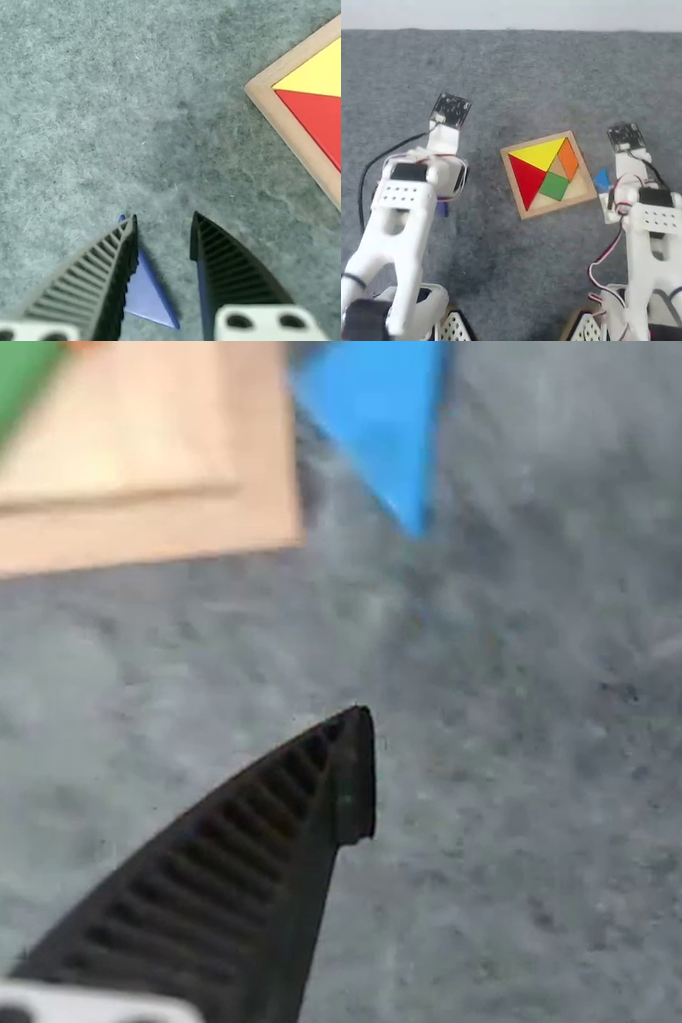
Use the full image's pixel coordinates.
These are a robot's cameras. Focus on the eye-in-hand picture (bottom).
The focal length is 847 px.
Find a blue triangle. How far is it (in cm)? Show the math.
Pixel: (387, 390)
Edges: (293, 378), (441, 398)
Apparent span = √((441 − 293)² + (398 − 378)²) = 149 px
True span ≈ 2.5 cm
Depth = focal length × true span ÷ apparent span = 847 × 2.5 ÷ 149 = 14.2 cm
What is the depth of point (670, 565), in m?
0.156
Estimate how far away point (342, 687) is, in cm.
15.5
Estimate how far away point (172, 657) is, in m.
0.153
